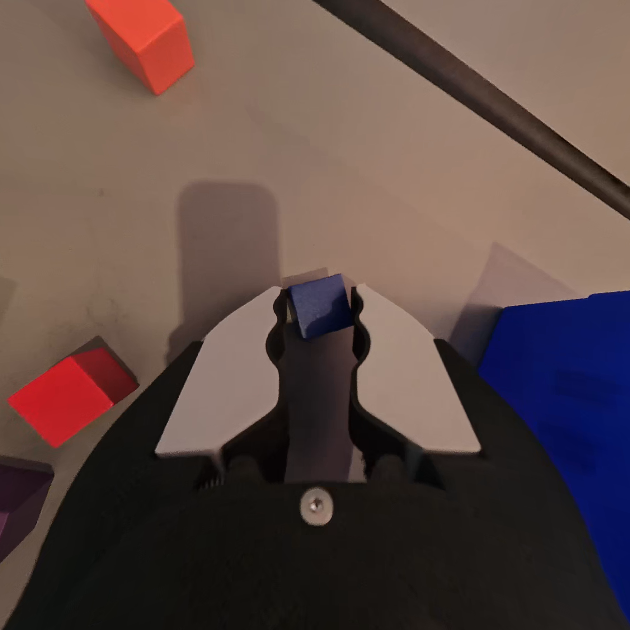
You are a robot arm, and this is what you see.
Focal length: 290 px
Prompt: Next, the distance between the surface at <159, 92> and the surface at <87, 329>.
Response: 11.6 centimeters

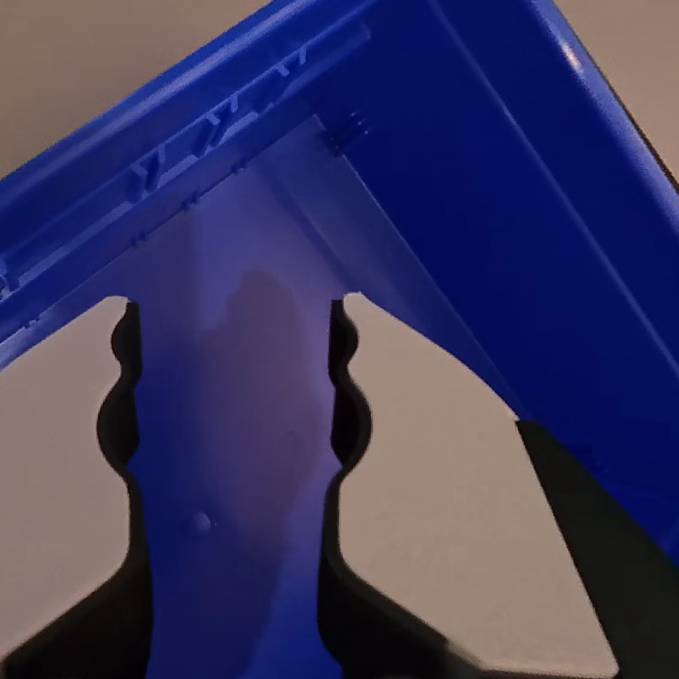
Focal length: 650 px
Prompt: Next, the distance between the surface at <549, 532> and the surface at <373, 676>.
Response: 2.6 centimeters

